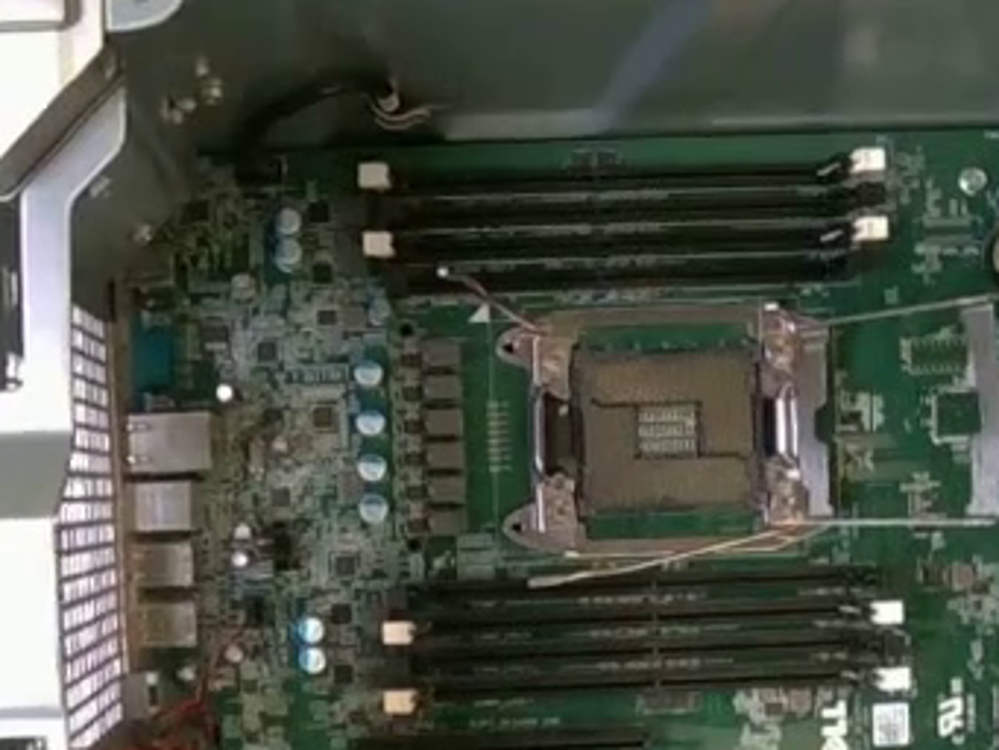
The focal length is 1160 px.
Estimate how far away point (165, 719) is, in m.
0.332
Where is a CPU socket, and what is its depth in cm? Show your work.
Location: (678, 440)
Edge pixels: (530, 433), (814, 426)
Size in pixels = sqrt((814 - 530)**2 + (433 - 426)**2) = 284 px
True size ~ 8.6 cm
Depth = focal length * true size / size in pixels = 1160 * 8.6 / 284 = 35.1 cm
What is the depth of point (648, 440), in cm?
35.5
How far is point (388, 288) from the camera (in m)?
0.351
